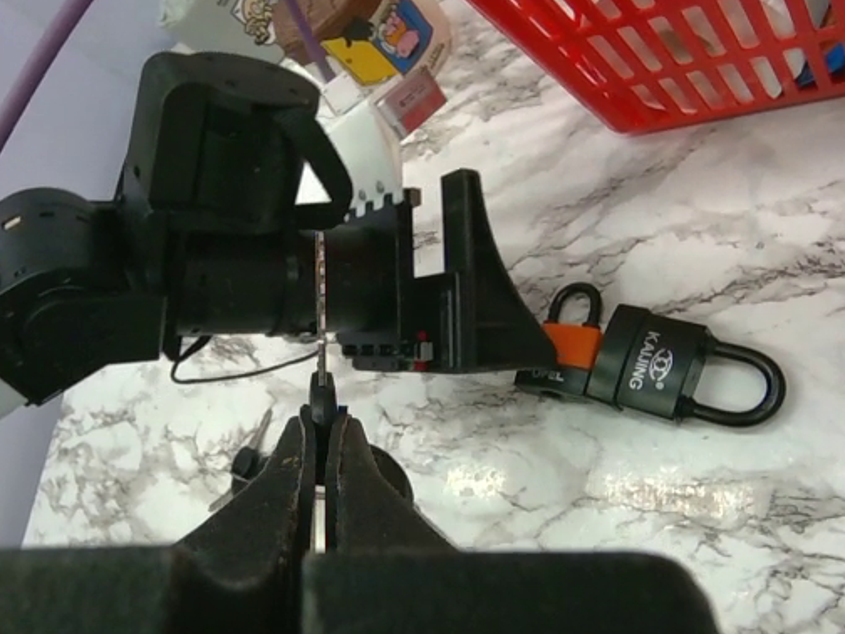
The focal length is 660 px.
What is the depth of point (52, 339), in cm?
25.7
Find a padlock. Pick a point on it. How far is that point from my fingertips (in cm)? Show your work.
Where the fingertips would meet: at (329, 434), depth ≈ 14.9 cm
Padlock: at (651, 356), depth ≈ 34.0 cm
Ahead = object depth − fingertip depth = 34.0 − 14.9 = 19.1 cm
Right of the fingertips ≈ 15.9 cm
Down from the fingertips ≈ -1.5 cm
Distance = √(ahead² + right² + down²) = √(19.1² + 15.9² + (-1.5)²) = 24.9 cm
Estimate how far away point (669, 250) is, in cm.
37.8
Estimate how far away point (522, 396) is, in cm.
41.2
